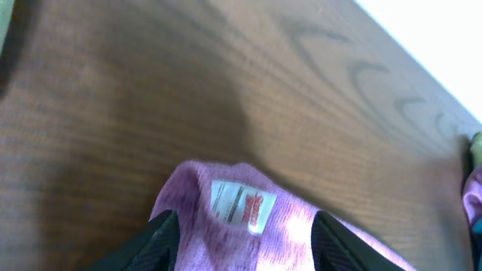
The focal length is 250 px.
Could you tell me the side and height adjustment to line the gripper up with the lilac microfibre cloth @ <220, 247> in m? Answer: 0.009 m left / 0.020 m down
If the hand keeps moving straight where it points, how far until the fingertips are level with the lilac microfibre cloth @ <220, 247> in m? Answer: 0.005 m
